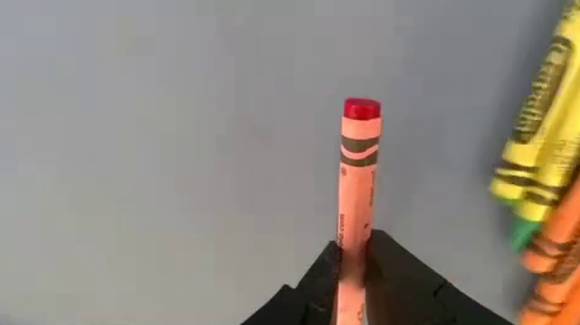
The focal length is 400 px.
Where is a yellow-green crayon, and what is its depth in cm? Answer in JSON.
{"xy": [548, 97], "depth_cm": 11.2}
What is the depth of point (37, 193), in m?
0.175
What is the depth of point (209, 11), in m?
0.130
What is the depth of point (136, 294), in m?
0.184
